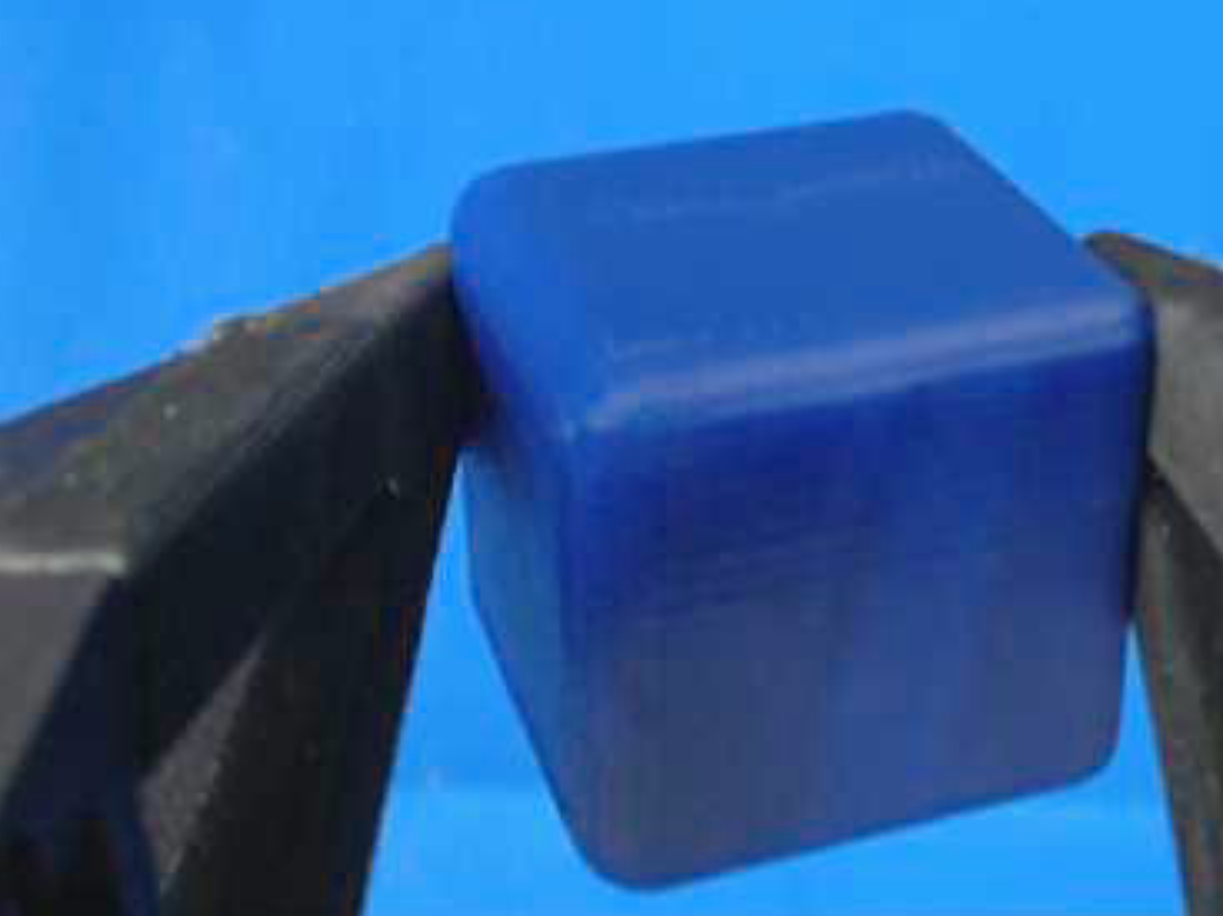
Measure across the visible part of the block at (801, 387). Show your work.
Physical span: about 4.8 cm
Edges: (767, 130), (862, 833)
Span in pixels = sqrt((862 - 767)^2 + (833 - 130)^2) = 709 px
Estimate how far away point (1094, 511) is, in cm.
13.2
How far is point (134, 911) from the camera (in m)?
0.098
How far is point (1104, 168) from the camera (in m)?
0.379
